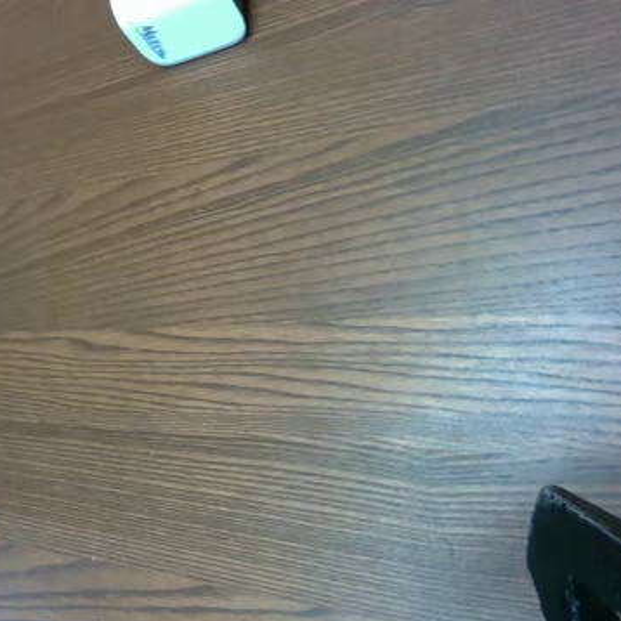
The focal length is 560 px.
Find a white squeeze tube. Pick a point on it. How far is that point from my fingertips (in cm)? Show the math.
Where the fingertips would meet: at (251, 516), depth ≈ 9.5 cm
White squeeze tube: at (176, 28), depth ≈ 40.7 cm
Forward = object depth - fingertip depth = 40.7 - 9.5 = 31.2 cm
Right of the fingertips ≈ -5.6 cm
Down from the fingertips ≈ -23.9 cm
Straight-line distance = √(forward² + right² + down²) = √(31.2² + (-5.6)² + (-23.9)²) = 39.7 cm
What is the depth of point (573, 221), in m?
0.29
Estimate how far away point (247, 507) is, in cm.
34.6
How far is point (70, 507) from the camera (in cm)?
41.0
